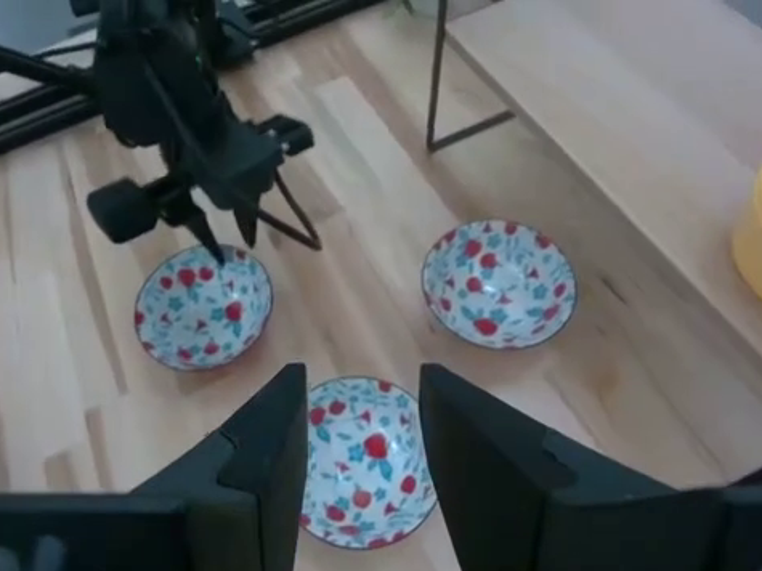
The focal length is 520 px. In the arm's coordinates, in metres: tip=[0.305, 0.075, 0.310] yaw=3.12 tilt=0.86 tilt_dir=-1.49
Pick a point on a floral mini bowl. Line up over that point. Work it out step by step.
Floral mini bowl: at (202, 299)
Spot straight below the gripper: (374, 515)
Gap right in the picture ≈ -0.152 m
Gap up in the picture ≈ 0.190 m
Picture right, in the arm's axes = (cos(yaw), sin(yaw)) = (cos(3.12), sin(3.12)) = (-1.000, 0.022)
Picture up, in the arm's axes = (-sin(yaw), cos(yaw)) = (-0.022, -1.000)
Move = gap right × picture right + gap up × picture up = -0.152 × (-1.000, 0.022) + 0.190 × (-0.022, -1.000) = (0.148, -0.193) m
Goal = tip + move = (0.305, 0.075) + (0.148, -0.193) = (0.453, -0.118) m
Length of the move = √(0.148² + (-0.193)²) = 0.243 m
Lined up to begin with (within 0.02 m)? 0.243 ≥ 0.02, so no
